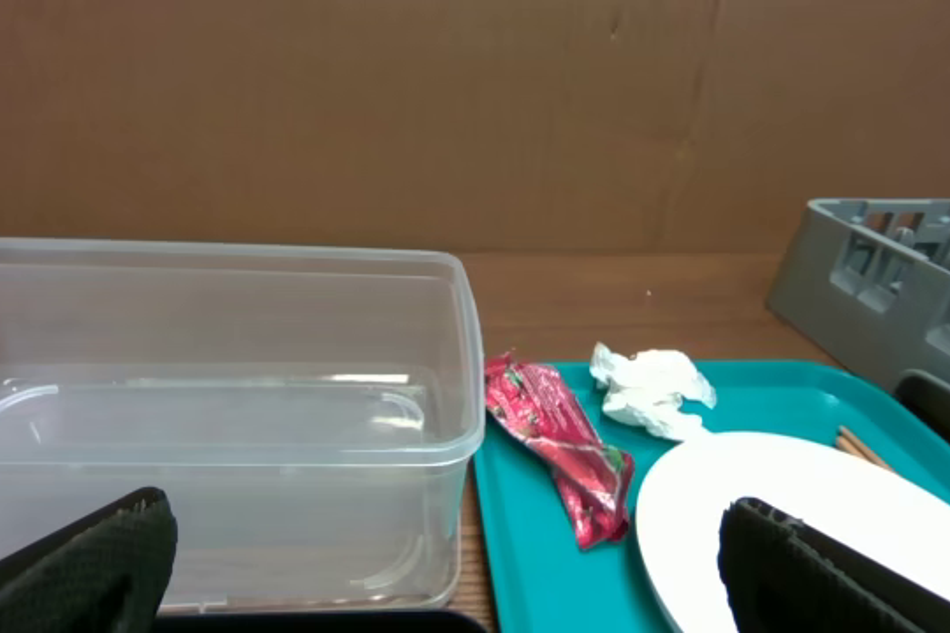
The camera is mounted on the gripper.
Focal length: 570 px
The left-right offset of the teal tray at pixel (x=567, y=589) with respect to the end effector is 6 centimetres right.
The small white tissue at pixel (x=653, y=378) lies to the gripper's right.
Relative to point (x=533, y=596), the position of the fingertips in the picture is higher.
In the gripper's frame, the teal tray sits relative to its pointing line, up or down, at 17 centimetres down.
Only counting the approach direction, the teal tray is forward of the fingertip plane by 12 centimetres.
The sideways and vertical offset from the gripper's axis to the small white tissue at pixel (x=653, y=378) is 14 centimetres right and 13 centimetres down.
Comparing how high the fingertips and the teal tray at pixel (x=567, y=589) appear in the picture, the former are higher.
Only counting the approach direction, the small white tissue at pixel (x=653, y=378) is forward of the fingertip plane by 25 centimetres.
